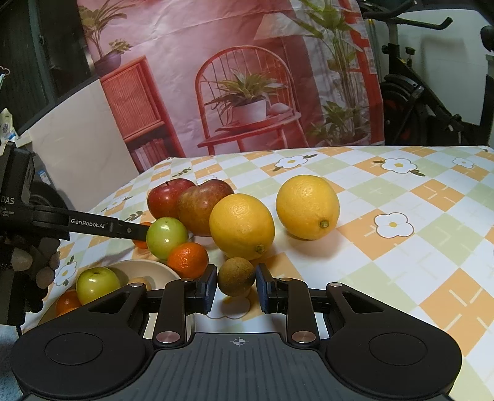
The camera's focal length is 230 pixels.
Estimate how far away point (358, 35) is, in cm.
74.4
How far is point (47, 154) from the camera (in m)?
0.99
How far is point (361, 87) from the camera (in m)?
0.88
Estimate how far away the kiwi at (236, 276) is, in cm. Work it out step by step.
Physical size: about 2.4 cm
Edges: (236, 257), (236, 296)
Size in pixels = 296 - 257 = 39 px
Distance = focal length * physical size / size in pixels = 230 * 2.4 / 39 = 14.2 cm
